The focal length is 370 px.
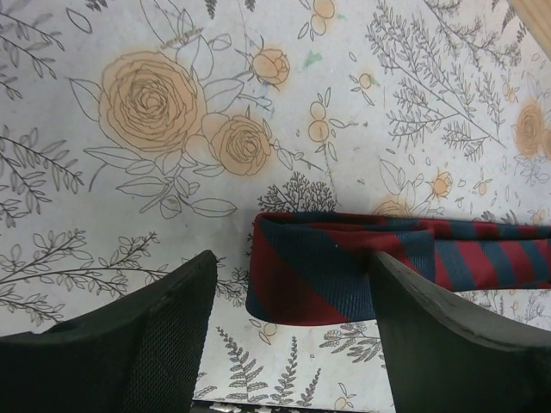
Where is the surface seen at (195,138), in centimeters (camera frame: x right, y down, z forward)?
(-3.3, -2.9, 15.8)

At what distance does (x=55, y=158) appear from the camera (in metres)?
0.135

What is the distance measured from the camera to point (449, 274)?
8.99 inches

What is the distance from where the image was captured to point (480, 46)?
0.810 feet

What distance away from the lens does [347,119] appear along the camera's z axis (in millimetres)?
196

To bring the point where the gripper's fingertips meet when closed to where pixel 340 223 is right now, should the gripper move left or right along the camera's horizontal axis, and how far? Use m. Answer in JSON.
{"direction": "right", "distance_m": 0.024}

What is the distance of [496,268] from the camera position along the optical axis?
10.05 inches

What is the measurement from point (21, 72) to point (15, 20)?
0.016 m

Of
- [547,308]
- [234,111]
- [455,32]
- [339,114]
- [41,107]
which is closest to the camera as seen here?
[41,107]

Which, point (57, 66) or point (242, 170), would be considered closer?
point (57, 66)

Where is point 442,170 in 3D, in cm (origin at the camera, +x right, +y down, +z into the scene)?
(10.9, -2.3, 23.8)

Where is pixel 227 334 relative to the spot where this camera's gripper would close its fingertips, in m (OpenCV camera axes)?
(-0.029, 0.039, 0.024)

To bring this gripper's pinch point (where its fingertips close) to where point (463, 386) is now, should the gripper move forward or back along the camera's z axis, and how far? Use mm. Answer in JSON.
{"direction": "back", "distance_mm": 85}

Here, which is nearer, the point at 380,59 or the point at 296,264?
the point at 296,264

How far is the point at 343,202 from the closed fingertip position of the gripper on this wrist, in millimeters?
64

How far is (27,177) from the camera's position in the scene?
0.430ft

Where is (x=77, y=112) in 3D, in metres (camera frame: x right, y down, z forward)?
(-0.071, -0.034, 0.137)

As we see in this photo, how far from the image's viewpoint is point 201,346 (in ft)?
0.410

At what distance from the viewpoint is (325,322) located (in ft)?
0.477

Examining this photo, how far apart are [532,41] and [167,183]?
29.9cm

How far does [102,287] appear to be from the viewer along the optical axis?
0.146 metres

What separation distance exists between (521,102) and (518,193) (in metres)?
0.071

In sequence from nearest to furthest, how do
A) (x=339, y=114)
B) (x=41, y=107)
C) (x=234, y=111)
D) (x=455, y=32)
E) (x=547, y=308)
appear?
1. (x=41, y=107)
2. (x=234, y=111)
3. (x=339, y=114)
4. (x=455, y=32)
5. (x=547, y=308)

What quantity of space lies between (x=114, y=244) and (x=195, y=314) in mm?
52

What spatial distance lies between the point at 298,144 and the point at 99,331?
13.4 centimetres

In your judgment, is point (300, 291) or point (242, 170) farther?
point (242, 170)
